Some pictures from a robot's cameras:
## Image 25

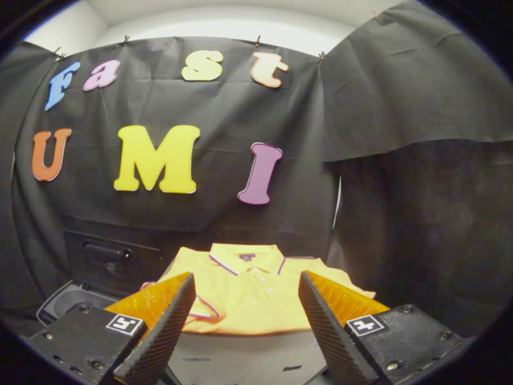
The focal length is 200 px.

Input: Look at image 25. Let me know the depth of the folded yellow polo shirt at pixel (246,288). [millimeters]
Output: About 326 mm.
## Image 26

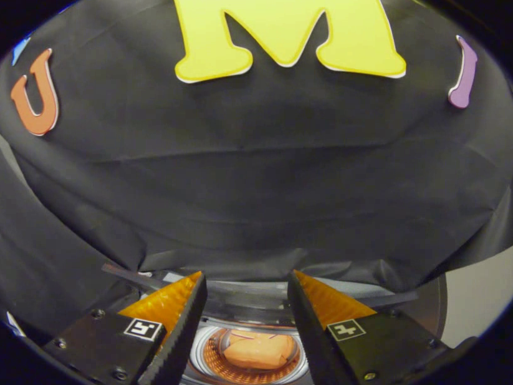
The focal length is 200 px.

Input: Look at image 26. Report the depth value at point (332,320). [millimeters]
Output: About 76 mm.
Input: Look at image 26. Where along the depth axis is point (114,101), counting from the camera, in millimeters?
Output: About 277 mm.
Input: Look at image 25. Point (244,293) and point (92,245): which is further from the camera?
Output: Point (92,245).
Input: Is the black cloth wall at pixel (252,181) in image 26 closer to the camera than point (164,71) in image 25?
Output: Yes.
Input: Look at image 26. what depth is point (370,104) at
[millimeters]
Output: About 284 mm.
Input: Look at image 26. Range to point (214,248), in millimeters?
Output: About 725 mm.
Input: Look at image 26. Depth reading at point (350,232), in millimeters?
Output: About 594 mm.
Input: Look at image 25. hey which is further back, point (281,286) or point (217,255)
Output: Point (217,255).
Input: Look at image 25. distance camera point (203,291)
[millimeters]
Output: About 294 mm.
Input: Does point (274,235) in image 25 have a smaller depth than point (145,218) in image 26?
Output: No.
